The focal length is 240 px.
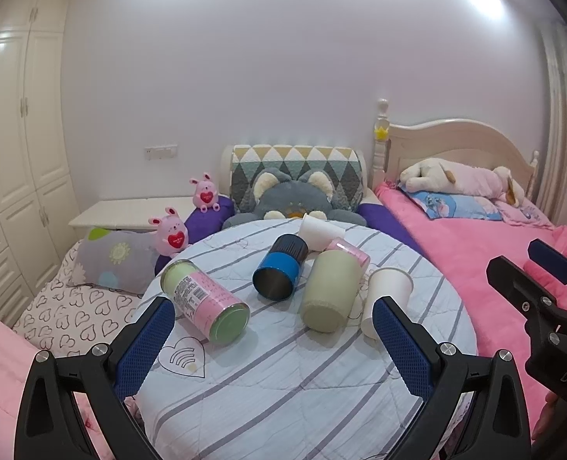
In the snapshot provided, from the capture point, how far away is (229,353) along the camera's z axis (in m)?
0.266

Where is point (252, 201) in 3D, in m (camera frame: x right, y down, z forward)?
(-0.144, -0.130, 1.094)

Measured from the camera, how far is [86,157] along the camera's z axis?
1.266 m

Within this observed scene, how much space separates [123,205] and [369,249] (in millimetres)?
1519

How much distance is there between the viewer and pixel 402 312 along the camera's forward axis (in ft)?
0.300

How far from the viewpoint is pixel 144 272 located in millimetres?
897

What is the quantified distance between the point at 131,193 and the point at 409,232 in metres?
1.688

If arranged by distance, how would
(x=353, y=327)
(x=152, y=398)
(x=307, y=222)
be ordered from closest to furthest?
1. (x=152, y=398)
2. (x=353, y=327)
3. (x=307, y=222)

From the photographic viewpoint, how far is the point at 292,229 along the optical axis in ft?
1.833

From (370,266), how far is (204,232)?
0.620 metres

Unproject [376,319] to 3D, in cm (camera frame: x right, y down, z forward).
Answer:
(4.5, 4.3, 10.5)

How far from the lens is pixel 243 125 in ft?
3.982

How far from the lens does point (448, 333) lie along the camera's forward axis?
27.2 centimetres

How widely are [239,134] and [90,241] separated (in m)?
1.017

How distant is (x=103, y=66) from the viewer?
959 millimetres

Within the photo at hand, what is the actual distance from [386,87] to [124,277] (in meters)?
1.641

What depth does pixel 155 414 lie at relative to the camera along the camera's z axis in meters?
0.175

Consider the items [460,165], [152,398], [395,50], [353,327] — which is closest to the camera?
[152,398]

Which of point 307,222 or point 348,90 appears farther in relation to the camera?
point 348,90

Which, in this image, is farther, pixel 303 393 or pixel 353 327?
pixel 353 327

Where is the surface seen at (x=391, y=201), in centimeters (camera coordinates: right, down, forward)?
(55.3, -14.5, 113.6)

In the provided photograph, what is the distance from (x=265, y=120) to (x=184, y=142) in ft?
1.616

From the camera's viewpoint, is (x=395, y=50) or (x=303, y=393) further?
(x=395, y=50)
